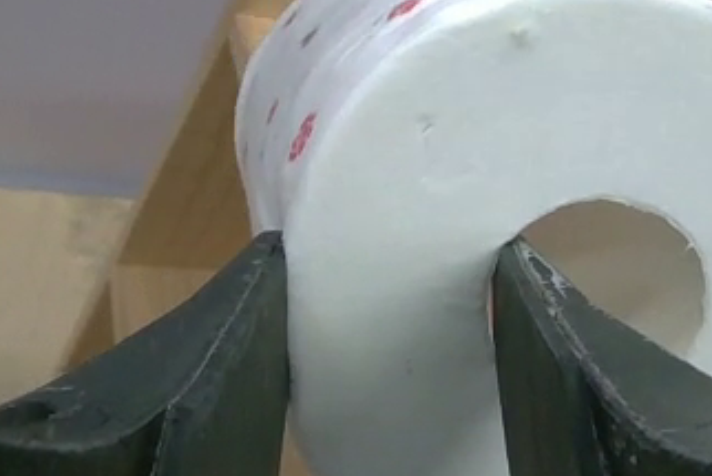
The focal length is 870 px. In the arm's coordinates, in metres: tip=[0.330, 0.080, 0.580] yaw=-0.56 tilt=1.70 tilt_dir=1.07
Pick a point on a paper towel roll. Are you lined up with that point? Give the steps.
Paper towel roll: pixel (445, 96)
Where the gripper would land if lowered vertically: (387, 224)
Error right in the picture: about -0.006 m (measured in the arm's xy plane; from this camera angle, the point appears right of the landing spot)
Error up in the picture: about -0.003 m
Picture right, in the arm's axes = (cos(yaw), sin(yaw)) = (cos(-0.56), sin(-0.56)) = (0.847, -0.531)
Picture up, in the arm's axes = (-sin(yaw), cos(yaw)) = (0.531, 0.847)
Move = error right * picture right + error up * picture up = -0.006 * (0.847, -0.531) + (-0.003) * (0.531, 0.847) = (-0.007, 0.001) m
New position = tip + move = (0.330, 0.080) + (-0.007, 0.001) = (0.323, 0.081) m
Length of the move = sqrt((-0.007)^2 + 0.001^2) = 0.007 m
Lined up (within 0.02 m)? 0.007 < 0.02, so yes
